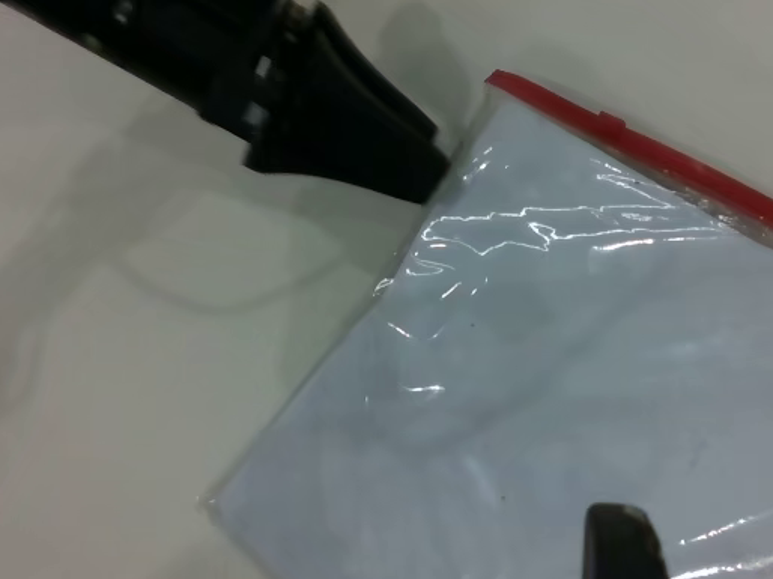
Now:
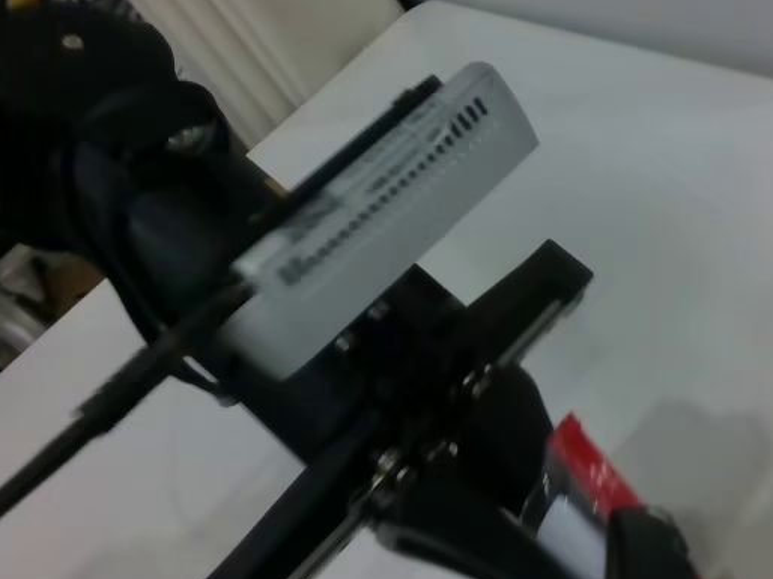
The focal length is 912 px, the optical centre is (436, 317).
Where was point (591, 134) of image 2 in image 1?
out of view
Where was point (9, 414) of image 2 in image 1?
out of view
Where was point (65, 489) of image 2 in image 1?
out of view
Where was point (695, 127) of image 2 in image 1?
out of view
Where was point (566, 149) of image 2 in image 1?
out of view
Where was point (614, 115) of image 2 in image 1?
out of view
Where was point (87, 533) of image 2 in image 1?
out of view
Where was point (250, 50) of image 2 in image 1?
out of view
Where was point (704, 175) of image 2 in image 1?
out of view
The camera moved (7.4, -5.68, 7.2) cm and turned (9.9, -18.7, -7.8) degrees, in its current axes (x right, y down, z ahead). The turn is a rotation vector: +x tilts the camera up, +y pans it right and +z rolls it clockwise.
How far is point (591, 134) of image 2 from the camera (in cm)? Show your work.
In image 1: out of view, so can't triangulate
Depth ≈ 50.4 cm
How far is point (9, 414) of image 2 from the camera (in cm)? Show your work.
In image 1: out of view, so can't triangulate
Depth ≈ 66.4 cm
